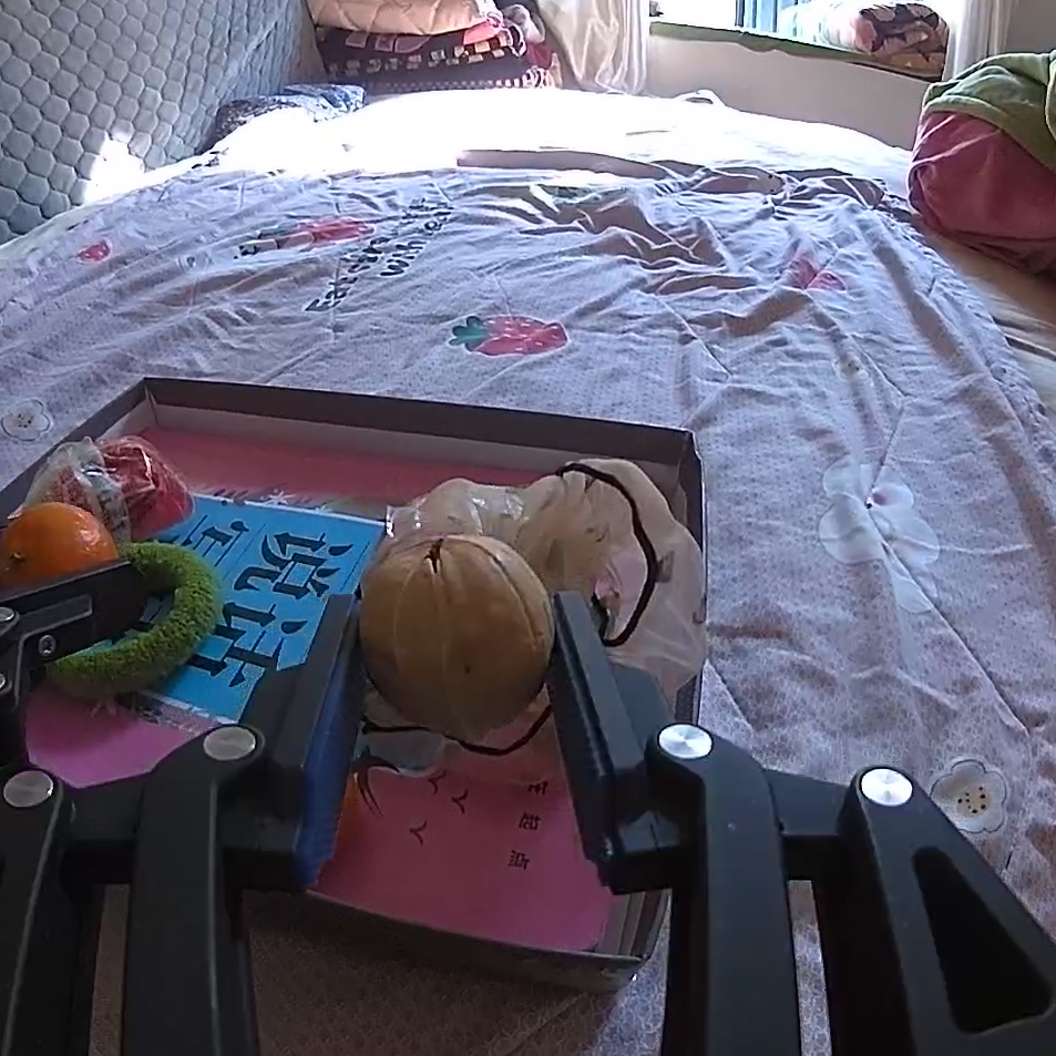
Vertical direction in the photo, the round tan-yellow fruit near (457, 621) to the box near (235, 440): up.
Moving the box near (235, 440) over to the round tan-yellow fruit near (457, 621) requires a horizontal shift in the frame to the right.
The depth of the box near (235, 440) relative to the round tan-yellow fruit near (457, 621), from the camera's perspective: farther.
